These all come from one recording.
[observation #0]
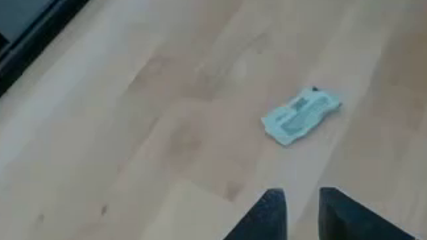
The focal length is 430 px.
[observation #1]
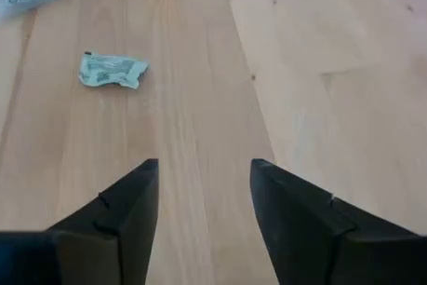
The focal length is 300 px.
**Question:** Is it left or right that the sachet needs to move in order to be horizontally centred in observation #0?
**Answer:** left

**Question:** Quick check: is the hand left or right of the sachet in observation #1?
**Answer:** right

